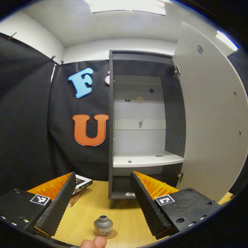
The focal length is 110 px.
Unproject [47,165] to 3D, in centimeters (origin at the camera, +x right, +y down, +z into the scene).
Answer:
(-65.0, 41.9, 73.5)

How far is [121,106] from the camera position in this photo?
0.682 metres

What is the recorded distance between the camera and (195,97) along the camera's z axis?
1.235 feet

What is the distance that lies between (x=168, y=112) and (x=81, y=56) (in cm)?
168.6

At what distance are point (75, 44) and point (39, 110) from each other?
1728 mm

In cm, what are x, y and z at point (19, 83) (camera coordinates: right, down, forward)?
(-76.1, -35.9, 48.7)

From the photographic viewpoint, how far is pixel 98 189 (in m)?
0.630

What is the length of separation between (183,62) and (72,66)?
1041 millimetres

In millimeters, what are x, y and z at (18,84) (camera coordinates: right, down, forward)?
(-764, -345, 485)

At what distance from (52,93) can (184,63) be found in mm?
1043

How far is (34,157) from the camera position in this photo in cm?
62.2

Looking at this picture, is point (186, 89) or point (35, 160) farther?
point (35, 160)

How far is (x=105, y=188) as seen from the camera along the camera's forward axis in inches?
25.94

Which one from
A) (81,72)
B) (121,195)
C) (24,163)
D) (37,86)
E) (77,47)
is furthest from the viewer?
(77,47)

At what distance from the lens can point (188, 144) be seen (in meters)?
0.425

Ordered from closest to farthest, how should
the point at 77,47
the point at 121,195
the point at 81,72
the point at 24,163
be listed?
the point at 121,195
the point at 24,163
the point at 81,72
the point at 77,47

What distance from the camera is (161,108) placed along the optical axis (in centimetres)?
69.4

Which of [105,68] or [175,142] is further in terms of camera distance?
[105,68]

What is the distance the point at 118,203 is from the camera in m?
0.483

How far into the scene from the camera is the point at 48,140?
2.594 ft

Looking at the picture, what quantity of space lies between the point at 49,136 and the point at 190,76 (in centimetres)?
109.8

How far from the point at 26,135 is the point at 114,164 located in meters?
0.709

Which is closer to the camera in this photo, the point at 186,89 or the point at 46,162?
the point at 186,89
